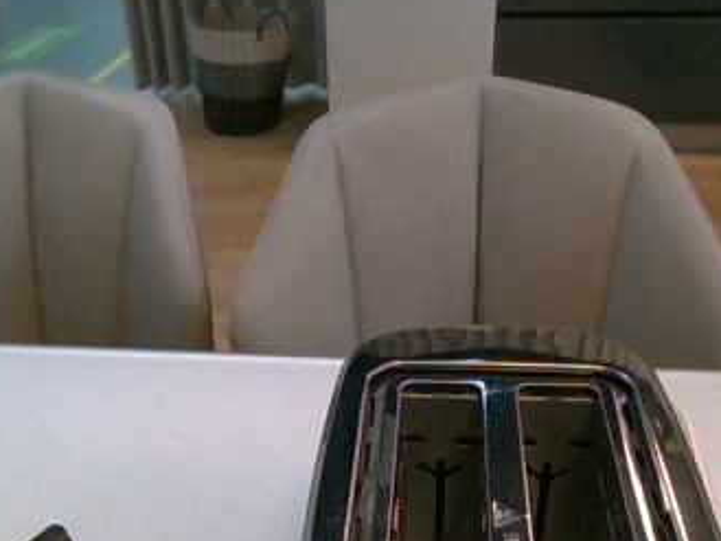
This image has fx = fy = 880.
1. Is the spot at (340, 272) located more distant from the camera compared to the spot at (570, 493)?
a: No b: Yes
b
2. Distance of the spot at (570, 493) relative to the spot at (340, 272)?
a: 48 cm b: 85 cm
a
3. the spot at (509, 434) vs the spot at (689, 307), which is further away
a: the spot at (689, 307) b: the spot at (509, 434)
a
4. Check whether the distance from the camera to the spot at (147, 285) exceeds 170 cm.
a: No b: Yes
a
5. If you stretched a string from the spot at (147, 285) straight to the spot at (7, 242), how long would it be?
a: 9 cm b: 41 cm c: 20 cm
c
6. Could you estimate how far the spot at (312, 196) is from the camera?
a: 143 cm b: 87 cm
b
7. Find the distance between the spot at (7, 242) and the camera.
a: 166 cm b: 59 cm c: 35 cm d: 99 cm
d
